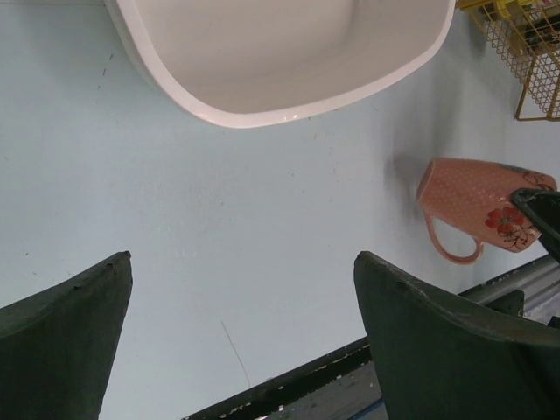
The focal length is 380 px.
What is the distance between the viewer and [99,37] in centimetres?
23.0

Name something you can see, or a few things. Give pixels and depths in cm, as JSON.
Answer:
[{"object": "mug", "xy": [472, 197], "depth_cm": 37.5}]

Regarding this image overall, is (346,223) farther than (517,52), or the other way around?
(517,52)

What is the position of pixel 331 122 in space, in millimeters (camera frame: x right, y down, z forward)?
(47, -82, 358)

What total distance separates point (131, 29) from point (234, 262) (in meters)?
0.19

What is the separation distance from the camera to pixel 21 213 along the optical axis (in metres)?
0.21

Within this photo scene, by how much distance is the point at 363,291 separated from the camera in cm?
14.0

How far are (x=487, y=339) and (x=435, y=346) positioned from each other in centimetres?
2.0

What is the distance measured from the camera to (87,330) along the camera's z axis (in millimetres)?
101

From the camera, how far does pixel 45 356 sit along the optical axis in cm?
8.0

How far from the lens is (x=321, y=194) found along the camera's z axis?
36.1cm

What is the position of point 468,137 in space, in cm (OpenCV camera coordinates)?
(24.0, -9.3, 50.3)

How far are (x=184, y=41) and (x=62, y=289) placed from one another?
0.22 metres

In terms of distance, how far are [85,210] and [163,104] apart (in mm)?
91

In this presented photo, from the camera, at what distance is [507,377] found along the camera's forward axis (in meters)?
0.07

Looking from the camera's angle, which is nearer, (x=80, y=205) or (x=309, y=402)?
(x=80, y=205)

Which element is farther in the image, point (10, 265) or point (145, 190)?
point (145, 190)

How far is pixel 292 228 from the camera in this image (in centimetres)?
34.5
